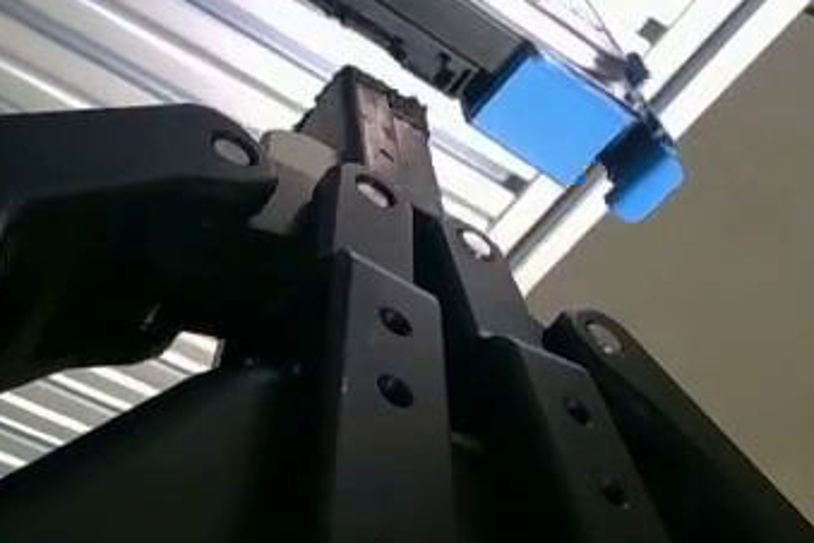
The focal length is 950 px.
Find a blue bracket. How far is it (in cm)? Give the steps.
Position in the image: (567, 128)
Edge pixels: (496, 84), (675, 187)
Span in pixels = √((675 − 496)² + (187 − 84)²) = 207 px
True span ≈ 4.2 cm
Depth = focal length × true span ÷ span in pixels = 950 × 4.2 ÷ 207 = 19.3 cm
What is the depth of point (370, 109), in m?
0.14
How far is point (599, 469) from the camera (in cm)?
8.3
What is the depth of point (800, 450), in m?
1.71
